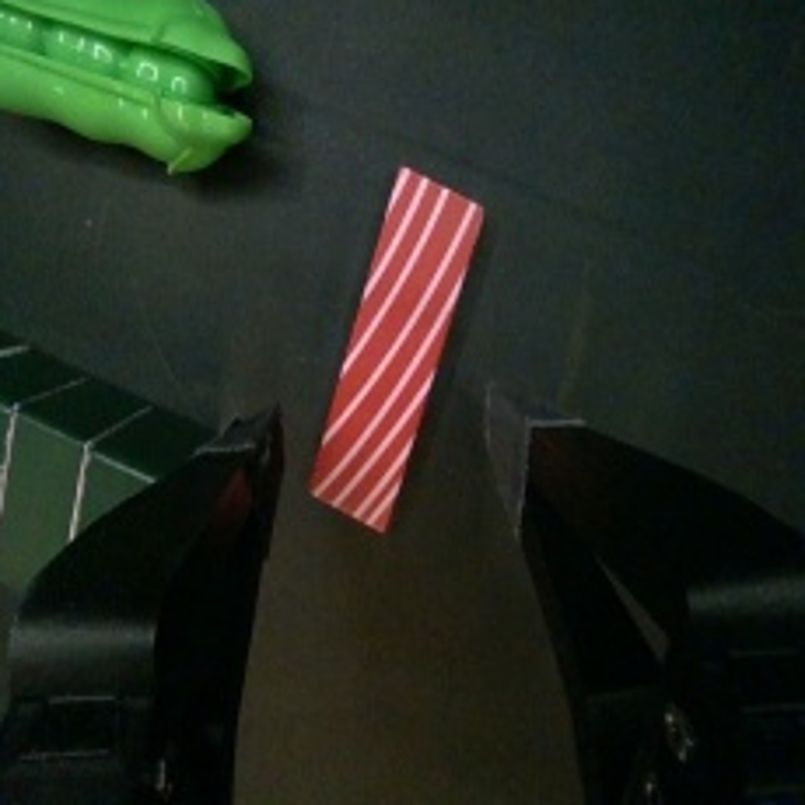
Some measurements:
Q1. To grasp the salmon seen at (x=397, y=344), what opening width is needed in meters? Answer in JSON.
A1. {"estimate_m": 0.024}

Q2. Could you estimate how far the green pea pod seen at (x=106, y=57) is from the camera in meters? Answer in JSON.
A2. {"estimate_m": 0.129}

Q3. How long would a straight line from the salmon seen at (x=397, y=344) to the green pea pod seen at (x=106, y=57) be in meters? Answer in JSON.
A3. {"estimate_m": 0.087}

